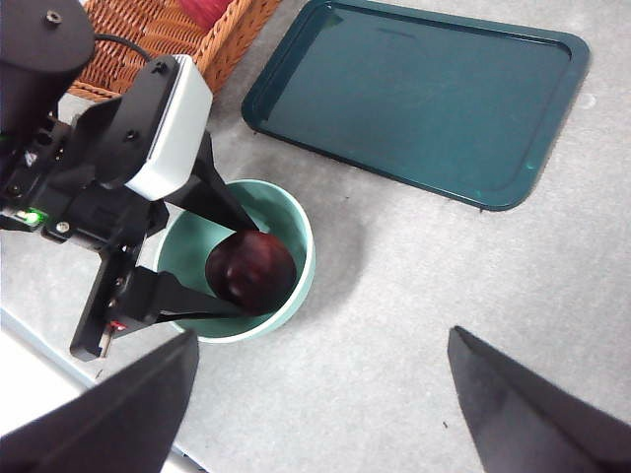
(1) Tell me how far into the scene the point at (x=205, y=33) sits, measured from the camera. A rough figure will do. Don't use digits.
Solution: Nineteen inches
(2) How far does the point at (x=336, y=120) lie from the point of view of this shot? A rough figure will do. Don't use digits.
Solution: Fifteen inches
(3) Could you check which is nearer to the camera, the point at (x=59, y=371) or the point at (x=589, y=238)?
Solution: The point at (x=589, y=238)
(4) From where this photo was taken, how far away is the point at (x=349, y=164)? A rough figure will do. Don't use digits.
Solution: Fifteen inches
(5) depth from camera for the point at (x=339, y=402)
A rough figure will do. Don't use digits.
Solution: Twelve inches
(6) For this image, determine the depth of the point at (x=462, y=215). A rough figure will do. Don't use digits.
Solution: Thirteen inches
